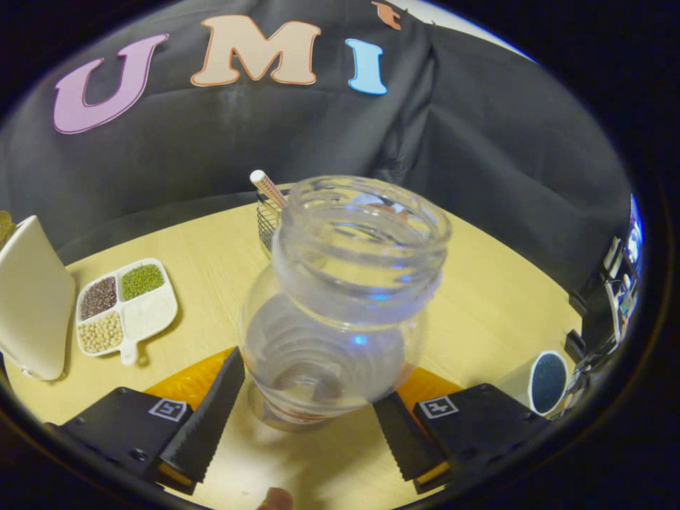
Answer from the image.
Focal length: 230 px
The camera is separated from the orange coaster located at <189, 382> by 79 mm.
The real-world distance between the orange coaster located at <189, 382> and the wooden table located at <486, 312> is approximately 356 mm.
The white divided dish located at <125, 305> and the point at <214, 136> are 466 mm apart.
The camera is separated from the white divided dish located at <125, 305> by 175 mm.
Of the point at <179, 205> and the wooden table located at <486, 312>, the camera is farther from the point at <179, 205>.
When the point at <363, 410> and the point at <217, 169> are compared by camera distance, the farther is the point at <217, 169>.
The point at <446, 290> appears at a camera distance of 321 mm.
Of the point at <255, 232> and the point at <319, 174>, the one farther from the camera is the point at <319, 174>.
